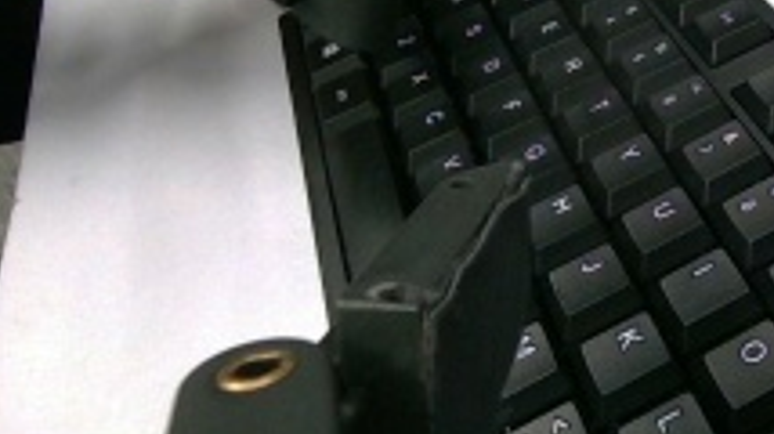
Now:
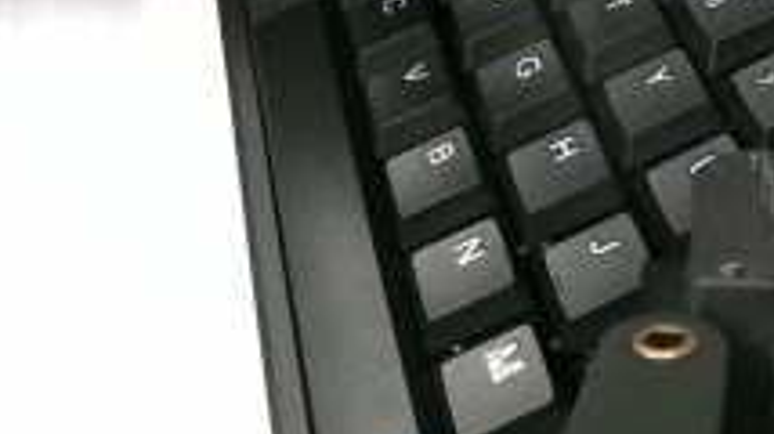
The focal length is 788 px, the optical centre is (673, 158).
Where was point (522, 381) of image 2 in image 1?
[533, 361]
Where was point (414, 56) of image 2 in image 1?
[450, 150]
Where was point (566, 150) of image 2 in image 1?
[563, 205]
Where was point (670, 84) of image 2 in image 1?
[638, 157]
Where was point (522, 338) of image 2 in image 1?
[533, 332]
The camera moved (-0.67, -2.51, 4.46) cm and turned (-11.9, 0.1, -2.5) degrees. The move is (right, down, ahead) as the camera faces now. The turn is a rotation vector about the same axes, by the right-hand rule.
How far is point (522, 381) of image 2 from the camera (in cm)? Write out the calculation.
Same point in image 1: (533, 361)
Lens distortion: small
With the camera's turn undone = (533, 361) rotated by (11.9, -0.1, 2.5) degrees = (531, 187)
Parallax in y = 187 - 381 = -194 px
Pixels from centre = 187 - 158 = 29 px
Depth = (focal length * move down - pixels from centre * move ahead) / parallax = (788 * (-2.51) - 29 * 4.46) / (-194) = (-1977.88 - 129.34) / (-194) = -2107.22 / (-194) = 10.9 cm
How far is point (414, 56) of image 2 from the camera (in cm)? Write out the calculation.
Same point in image 1: (450, 150)
Lens distortion: small
With the camera's turn undone = (450, 150) rotated by (11.9, -0.1, 2.5) degrees = (447, -27)
Parallax in y = -27 - 56 = -83 px
Pixels from centre = -27 - 158 = -185 px
Depth = (focal length * move down - pixels from centre * move ahead) / parallax = (788 * (-2.51) - (-185) * 4.46) / (-83) = (-1977.88 - (-825.1)) / (-83) = -1152.78 / (-83) = 13.9 cm
